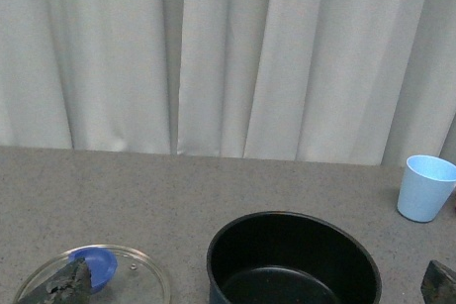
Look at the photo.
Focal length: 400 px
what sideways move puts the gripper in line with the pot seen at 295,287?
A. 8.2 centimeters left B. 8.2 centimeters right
B.
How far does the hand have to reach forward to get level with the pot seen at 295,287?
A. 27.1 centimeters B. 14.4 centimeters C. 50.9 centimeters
A.
